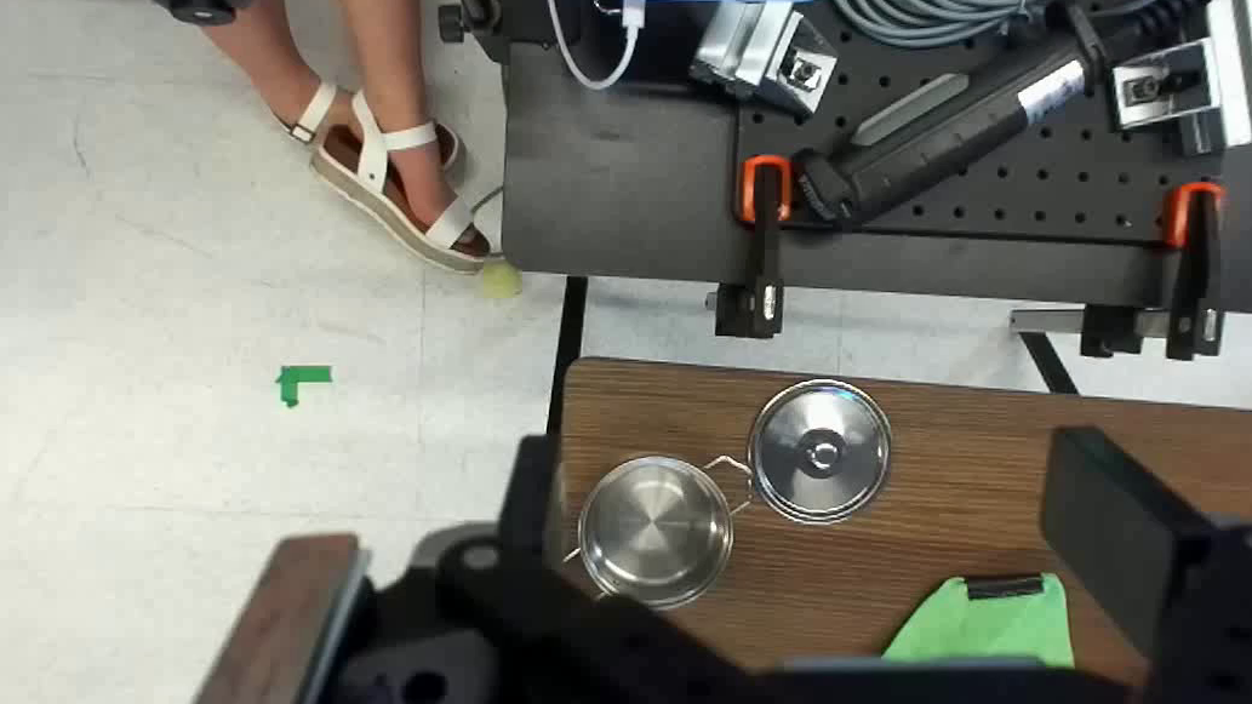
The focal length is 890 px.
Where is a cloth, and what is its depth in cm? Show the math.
Position in the image: (994, 616)
Endpoints: (913, 615), (1067, 620)
Size in the image = √((1067 − 913)² + (620 − 615)²) = 154 px
Physical size ≈ 10.4 cm
Depth = focal length × physical size / size in the image = 890 × 10.4 / 154 = 60.1 cm
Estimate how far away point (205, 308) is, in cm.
130.7
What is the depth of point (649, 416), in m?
0.60
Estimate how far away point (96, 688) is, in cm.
134.7
